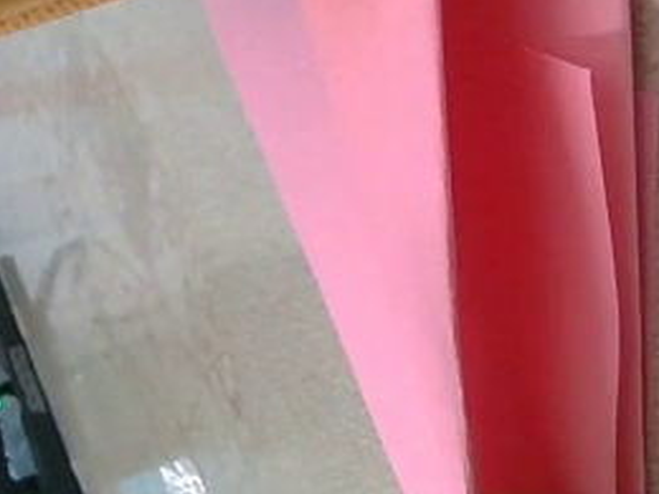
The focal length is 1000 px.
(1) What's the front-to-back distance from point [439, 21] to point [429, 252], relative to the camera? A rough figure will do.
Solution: Roughly 21 millimetres.
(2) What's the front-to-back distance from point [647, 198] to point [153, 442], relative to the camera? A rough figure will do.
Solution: Roughly 192 millimetres.
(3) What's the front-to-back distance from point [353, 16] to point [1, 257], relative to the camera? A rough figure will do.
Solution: Roughly 392 millimetres.
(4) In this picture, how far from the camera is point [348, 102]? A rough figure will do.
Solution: Roughly 112 millimetres.
